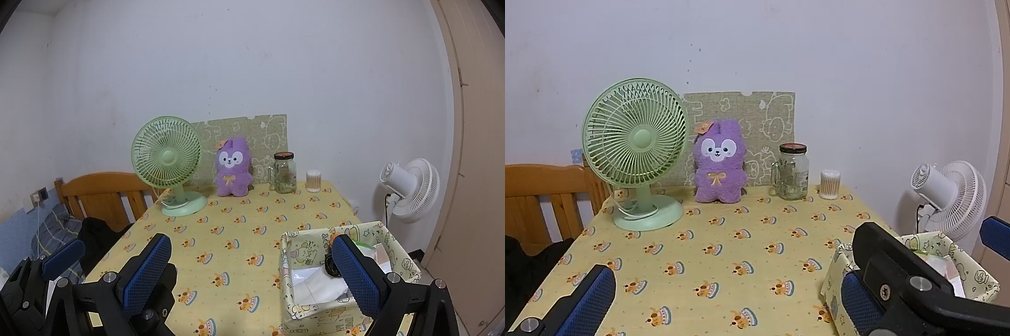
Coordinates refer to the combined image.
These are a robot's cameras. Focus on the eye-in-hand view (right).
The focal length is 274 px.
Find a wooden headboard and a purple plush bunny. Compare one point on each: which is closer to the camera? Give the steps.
Wooden headboard: pixel (516, 199), depth ~ 77.8 cm
Purple plush bunny: pixel (720, 166), depth ~ 70.2 cm
Comparison: 70.2 < 77.8
Closer to the camera: purple plush bunny
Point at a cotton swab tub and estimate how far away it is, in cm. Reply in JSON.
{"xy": [830, 184], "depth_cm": 71.4}
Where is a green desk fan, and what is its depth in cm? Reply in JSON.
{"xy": [639, 150], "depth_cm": 49.4}
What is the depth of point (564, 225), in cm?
82.6
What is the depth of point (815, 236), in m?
0.543
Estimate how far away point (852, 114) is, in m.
0.773
